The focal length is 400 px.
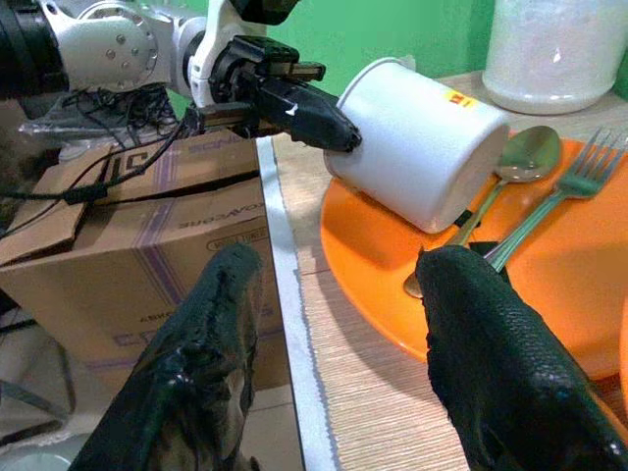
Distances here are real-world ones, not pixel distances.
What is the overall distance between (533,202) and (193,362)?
0.267m

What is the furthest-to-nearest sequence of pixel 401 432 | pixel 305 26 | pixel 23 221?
pixel 23 221 > pixel 305 26 > pixel 401 432

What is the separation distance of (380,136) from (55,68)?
19.5 cm

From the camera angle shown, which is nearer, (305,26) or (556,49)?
(556,49)

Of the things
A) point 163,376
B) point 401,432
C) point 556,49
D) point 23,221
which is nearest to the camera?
point 163,376

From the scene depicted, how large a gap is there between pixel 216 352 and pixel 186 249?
0.556m

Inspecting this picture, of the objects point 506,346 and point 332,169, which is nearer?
point 506,346

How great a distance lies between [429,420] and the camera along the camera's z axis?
0.597 feet

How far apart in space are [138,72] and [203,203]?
0.394m

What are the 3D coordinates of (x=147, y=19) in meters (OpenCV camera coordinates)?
(-0.106, -0.135, 0.250)

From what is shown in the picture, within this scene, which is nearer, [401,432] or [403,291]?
[401,432]

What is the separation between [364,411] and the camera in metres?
0.190

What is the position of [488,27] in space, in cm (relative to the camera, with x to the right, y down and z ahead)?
(18.3, -21.3, 41.2)

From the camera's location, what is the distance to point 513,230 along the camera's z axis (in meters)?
0.244

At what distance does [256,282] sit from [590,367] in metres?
0.159

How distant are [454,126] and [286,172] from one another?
0.174 meters

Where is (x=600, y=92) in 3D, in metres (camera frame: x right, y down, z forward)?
(0.252, -0.122, 0.346)

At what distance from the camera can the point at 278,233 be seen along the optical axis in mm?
294

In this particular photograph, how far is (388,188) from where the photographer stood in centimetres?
23.6

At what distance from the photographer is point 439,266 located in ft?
0.296

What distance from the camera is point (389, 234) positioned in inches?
10.29

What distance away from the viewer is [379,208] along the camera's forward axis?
10.95 inches

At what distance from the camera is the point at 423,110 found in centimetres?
21.7
